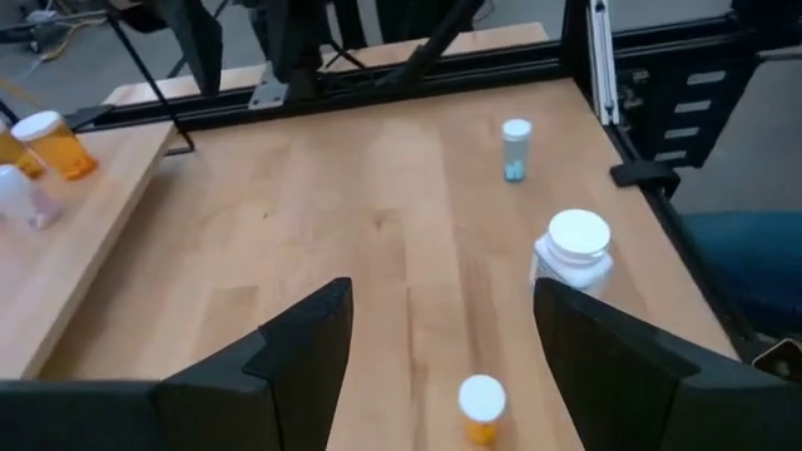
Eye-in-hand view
Need the left-right offset of the white bottle @ [572, 258] wrt the fingertips. [cm]
Answer: 9.9 to the right
gripper pushed 30 centimeters where it points... still short of the white bottle @ [572, 258]?
Answer: no
Self-check: in my camera frame, up or down to aim at the white cap @ [483, 396]?
Answer: down
Check: the white cap @ [483, 396] lies to the left of the end effector?
Answer: no
Camera distance of the white cap @ [483, 396] (cm)? Number only.
Answer: 22.8
